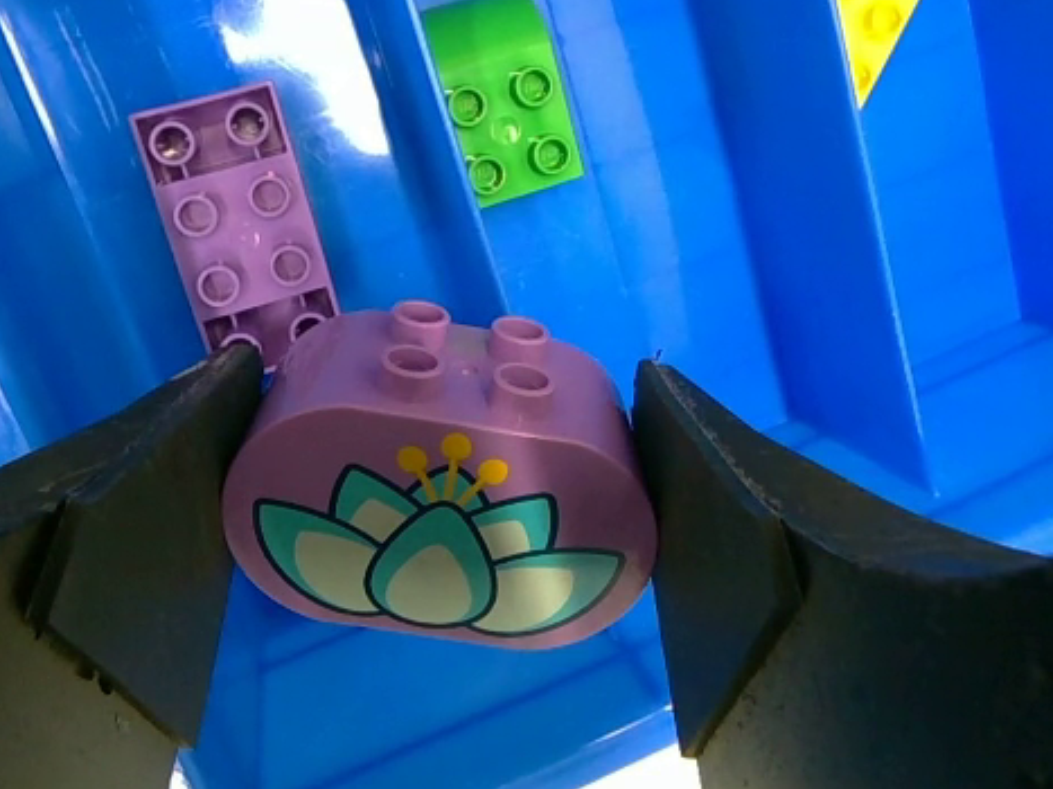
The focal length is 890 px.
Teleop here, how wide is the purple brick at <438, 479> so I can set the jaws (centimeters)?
approximately 5.3 centimeters

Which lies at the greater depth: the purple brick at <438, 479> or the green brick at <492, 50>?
the green brick

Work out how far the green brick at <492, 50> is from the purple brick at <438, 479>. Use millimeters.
approximately 113 millimeters

